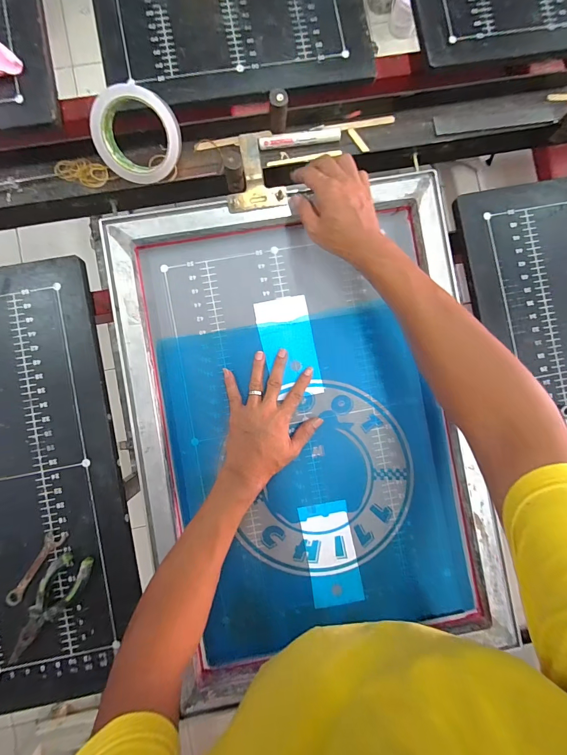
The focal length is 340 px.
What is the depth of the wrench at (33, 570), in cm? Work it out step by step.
Edges: (64, 532), (9, 606)
True size across the line of sight ~ 12.4 cm
Size in pixels = sqrt((64 - 9)**2 + (606 - 532)**2) = 92 px
Distance = focal length * true size / size in pixels = 340 * 12.4 / 92 = 45.8 cm
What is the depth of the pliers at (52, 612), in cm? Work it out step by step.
Edges: (89, 556), (7, 666)
True size across the line of sight ~ 18.1 cm
Size in pixels = sqrt((89 - 7)**2 + (666 - 556)**2) = 137 px
Distance = focal length * true size / size in pixels = 340 * 18.1 / 137 = 44.9 cm
